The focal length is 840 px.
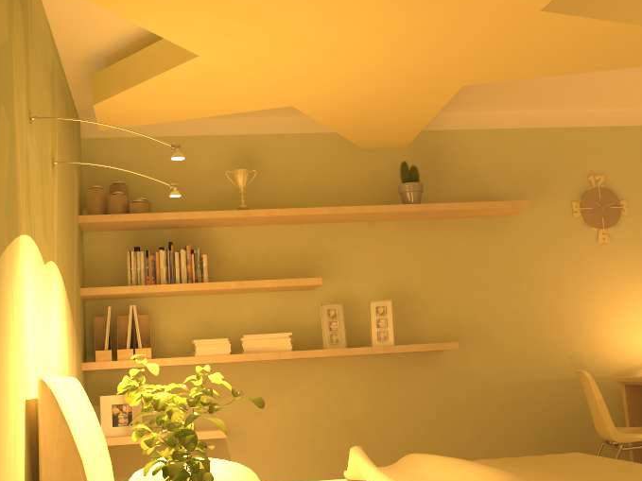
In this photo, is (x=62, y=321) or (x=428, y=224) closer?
(x=62, y=321)

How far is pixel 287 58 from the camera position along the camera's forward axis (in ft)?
11.4

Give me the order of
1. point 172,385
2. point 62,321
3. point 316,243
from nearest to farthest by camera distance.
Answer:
point 172,385 → point 62,321 → point 316,243

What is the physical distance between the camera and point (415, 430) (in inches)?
195

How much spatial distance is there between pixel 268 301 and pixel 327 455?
95 centimetres

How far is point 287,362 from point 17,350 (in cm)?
259

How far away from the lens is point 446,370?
16.6 ft

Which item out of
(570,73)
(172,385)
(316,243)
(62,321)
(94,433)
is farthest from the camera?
(316,243)

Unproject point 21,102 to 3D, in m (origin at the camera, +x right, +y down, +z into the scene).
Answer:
(-0.98, -0.45, 2.69)

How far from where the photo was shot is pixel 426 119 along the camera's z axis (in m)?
4.53

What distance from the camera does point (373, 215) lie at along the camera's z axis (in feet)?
16.2

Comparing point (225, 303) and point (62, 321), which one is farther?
point (225, 303)

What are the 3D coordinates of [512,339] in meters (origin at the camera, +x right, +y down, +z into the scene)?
(1.16, 0.60, 5.17)

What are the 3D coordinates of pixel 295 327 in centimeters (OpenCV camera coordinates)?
(-15, 51, 493)

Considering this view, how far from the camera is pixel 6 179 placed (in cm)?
235

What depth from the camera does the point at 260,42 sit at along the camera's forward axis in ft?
10.8

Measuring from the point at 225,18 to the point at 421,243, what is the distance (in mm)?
2456

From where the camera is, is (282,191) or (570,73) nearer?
(570,73)

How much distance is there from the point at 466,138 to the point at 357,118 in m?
1.15

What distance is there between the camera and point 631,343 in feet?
17.4

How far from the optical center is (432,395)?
5.02 metres

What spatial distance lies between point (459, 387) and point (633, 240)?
4.87 feet

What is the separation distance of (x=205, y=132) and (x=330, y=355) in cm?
154
